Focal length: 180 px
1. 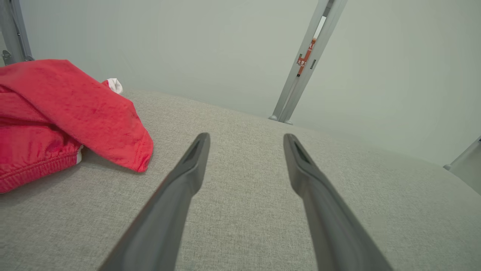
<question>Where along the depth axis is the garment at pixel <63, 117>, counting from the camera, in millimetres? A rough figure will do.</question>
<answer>189</answer>
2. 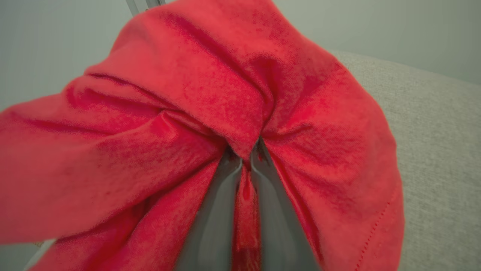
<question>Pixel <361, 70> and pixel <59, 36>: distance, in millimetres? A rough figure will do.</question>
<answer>652</answer>
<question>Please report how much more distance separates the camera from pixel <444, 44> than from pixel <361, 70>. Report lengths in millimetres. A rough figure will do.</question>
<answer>97</answer>
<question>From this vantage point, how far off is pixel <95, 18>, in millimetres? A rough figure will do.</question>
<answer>485</answer>
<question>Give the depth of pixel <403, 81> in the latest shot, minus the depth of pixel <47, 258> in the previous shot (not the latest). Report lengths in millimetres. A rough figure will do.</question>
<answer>44</answer>
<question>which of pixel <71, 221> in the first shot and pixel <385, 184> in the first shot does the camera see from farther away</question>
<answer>pixel <385, 184> in the first shot</answer>
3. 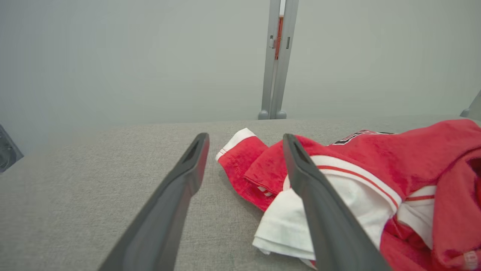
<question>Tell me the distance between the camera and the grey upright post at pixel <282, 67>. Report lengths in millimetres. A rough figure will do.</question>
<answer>619</answer>
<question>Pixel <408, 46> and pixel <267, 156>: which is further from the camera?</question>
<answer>pixel <408, 46></answer>
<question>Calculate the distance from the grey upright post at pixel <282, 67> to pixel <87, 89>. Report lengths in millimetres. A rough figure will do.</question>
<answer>652</answer>
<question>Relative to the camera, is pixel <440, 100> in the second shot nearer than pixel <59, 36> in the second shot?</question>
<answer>yes</answer>
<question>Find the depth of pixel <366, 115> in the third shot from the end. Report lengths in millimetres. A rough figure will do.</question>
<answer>760</answer>
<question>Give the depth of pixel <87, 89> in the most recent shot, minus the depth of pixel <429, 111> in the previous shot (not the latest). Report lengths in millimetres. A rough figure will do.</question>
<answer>431</answer>
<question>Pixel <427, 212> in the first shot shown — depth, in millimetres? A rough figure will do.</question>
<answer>312</answer>
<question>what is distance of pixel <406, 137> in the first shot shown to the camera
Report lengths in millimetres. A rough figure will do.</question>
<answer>809</answer>
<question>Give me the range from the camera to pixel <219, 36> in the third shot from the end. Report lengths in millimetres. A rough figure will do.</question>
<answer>622</answer>
